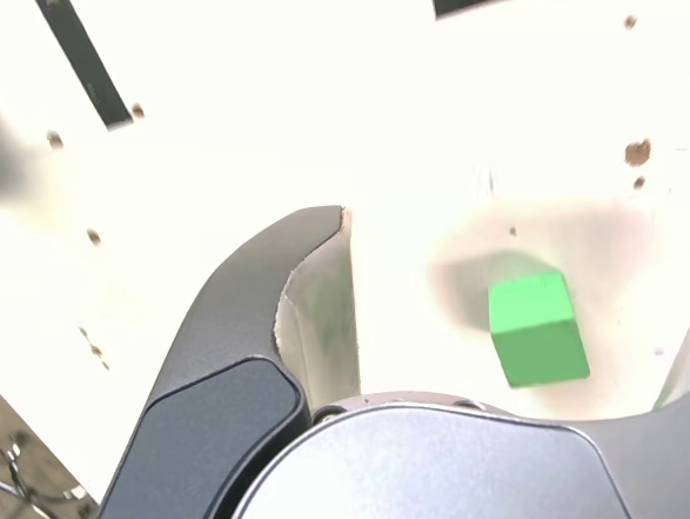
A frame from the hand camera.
* **the spot at pixel 179,314 depth estimate:** 33.0 cm
* **which farther the spot at pixel 575,332 vs the spot at pixel 28,313:** the spot at pixel 28,313
* **farthest of the spot at pixel 38,448 and the spot at pixel 240,54:** the spot at pixel 38,448
